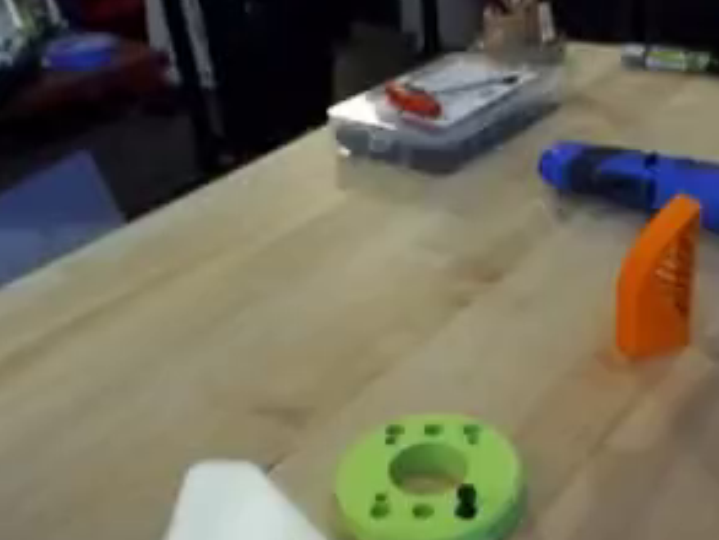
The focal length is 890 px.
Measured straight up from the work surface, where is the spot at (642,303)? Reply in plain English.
Its height is 1.4 inches.
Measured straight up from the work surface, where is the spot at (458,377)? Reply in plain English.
It's 0.0 inches up.
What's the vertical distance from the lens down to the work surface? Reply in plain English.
It's 11.7 inches up.
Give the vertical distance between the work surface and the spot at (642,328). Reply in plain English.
Its height is 0.8 inches.
